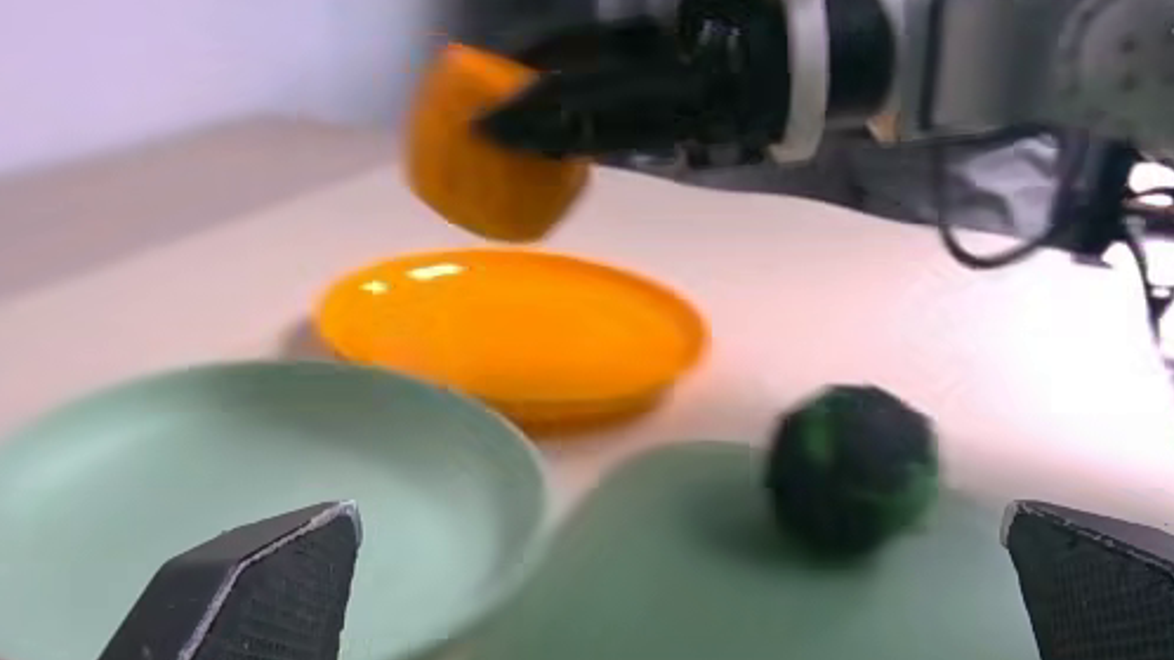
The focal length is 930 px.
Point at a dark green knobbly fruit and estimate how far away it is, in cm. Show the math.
Location: (852, 463)
Edges: (767, 472), (937, 472)
Span in the image = 937 − 767 = 170 px
True span ≈ 5.8 cm
Distance = focal length × true span ÷ span in the image = 930 × 5.8 ÷ 170 = 31.7 cm
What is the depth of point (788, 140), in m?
0.308
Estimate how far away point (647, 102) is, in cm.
30.1
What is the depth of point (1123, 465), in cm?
43.1
